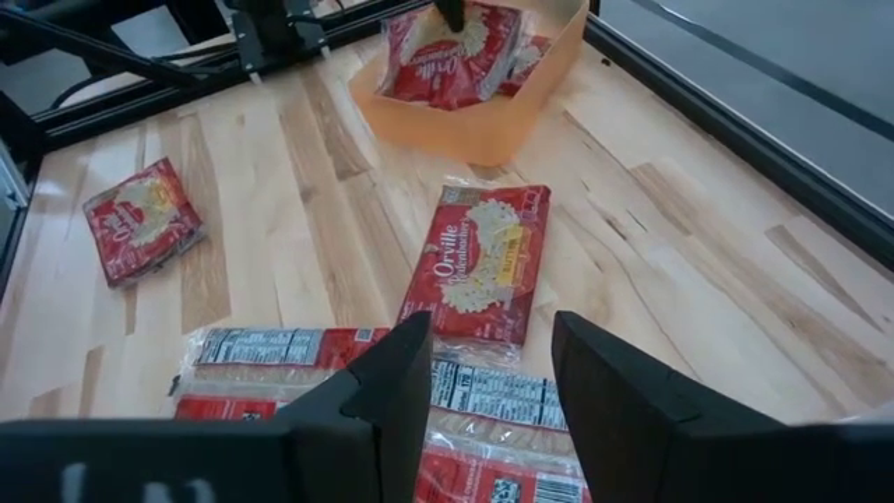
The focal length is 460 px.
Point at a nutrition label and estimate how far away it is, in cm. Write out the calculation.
Pixel: (510, 397)
Edges: (495, 417), (504, 372)
Size in the image = sqrt((504 - 495)^2 + (417 - 372)^2) = 46 px
Physical size ≈ 3.2 cm
Depth = focal length * physical size / size in the image = 460 * 3.2 / 46 = 32.0 cm
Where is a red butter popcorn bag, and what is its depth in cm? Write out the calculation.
Pixel: (144, 221)
Edges: (96, 247), (186, 199)
Size in the image = sqrt((186 - 96)^2 + (247 - 199)^2) = 102 px
Physical size ≈ 9.9 cm
Depth = focal length * physical size / size in the image = 460 * 9.9 / 102 = 44.6 cm
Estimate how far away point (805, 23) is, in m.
2.13
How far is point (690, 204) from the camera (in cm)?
40.3
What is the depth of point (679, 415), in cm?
6.1
